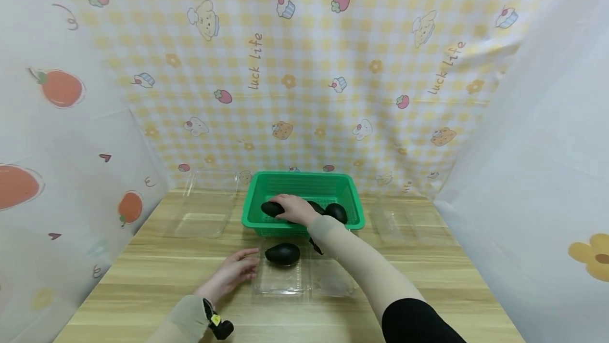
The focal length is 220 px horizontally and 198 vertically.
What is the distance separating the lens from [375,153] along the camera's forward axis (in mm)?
732

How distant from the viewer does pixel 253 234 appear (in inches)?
28.05

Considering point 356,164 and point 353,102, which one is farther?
point 356,164

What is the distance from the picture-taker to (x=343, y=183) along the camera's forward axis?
2.589 ft

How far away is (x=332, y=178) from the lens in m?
0.80

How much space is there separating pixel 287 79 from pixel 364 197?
55.5 centimetres

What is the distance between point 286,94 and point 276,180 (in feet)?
1.15

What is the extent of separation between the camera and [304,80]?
578 mm

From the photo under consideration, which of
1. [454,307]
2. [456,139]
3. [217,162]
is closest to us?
[454,307]

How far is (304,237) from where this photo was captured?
2.003ft

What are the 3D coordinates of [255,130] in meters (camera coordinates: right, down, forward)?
(-0.150, -0.139, 0.689)

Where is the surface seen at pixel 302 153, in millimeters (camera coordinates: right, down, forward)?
(-8, -66, 746)

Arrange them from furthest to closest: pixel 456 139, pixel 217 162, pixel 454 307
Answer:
pixel 217 162 > pixel 456 139 > pixel 454 307

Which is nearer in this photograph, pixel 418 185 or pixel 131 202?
pixel 131 202

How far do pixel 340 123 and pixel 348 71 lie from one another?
15.2cm

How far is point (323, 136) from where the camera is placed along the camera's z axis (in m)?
0.69

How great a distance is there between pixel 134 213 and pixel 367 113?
767mm

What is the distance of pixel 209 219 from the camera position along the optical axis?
0.72 meters

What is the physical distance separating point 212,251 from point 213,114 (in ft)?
1.40

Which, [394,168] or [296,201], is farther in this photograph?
[394,168]

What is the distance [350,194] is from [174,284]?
1.790ft

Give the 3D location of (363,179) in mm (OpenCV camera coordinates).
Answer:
(220, 32, 833)

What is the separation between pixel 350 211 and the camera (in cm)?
72.4
